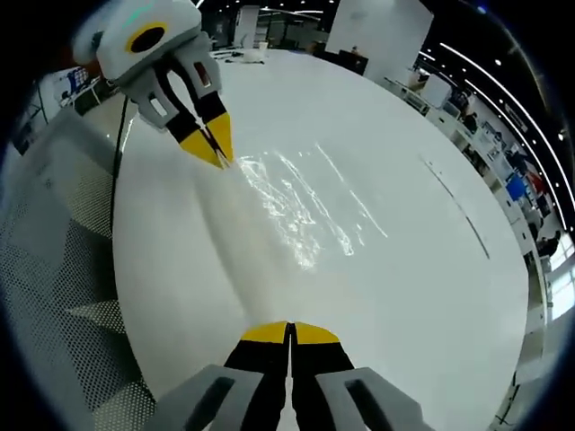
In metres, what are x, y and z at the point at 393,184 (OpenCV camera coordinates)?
(0.166, -0.073, 0.263)

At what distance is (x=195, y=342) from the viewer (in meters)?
0.119

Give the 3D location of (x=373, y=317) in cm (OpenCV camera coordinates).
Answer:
(8.1, 8.3, 15.5)

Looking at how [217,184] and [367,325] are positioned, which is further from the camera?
[217,184]

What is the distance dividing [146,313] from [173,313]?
28mm

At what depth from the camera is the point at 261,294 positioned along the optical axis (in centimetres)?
15.1

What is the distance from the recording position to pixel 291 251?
0.176m

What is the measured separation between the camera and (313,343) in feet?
0.263

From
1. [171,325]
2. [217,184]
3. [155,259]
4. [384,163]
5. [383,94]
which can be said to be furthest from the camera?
[383,94]

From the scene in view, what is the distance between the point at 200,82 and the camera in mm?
107

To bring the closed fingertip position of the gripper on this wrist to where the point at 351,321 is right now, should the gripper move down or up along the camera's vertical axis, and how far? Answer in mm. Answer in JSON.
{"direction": "down", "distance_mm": 27}

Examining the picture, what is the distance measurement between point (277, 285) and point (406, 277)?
148mm

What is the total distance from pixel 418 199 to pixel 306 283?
24.3 centimetres

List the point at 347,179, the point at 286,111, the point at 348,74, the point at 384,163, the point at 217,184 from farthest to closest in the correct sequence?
1. the point at 348,74
2. the point at 286,111
3. the point at 384,163
4. the point at 347,179
5. the point at 217,184

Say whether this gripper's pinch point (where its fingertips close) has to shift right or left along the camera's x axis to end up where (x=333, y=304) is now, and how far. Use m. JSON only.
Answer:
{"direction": "right", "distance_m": 0.029}

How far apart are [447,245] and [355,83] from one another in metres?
0.805

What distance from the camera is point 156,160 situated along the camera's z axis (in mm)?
205

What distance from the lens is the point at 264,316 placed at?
5.60 inches

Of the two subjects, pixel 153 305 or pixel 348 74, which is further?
pixel 348 74

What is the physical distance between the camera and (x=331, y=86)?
1.652 ft

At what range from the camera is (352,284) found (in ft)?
0.556

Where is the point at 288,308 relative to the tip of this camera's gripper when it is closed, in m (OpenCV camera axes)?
(-0.011, 0.010, 0.021)

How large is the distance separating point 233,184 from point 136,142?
0.223 metres

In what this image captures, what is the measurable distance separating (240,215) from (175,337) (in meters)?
0.130

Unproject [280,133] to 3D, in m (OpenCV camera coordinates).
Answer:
(-0.012, -0.154, 0.273)

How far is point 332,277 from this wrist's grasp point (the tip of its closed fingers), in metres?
0.053

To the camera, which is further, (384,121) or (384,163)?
(384,121)
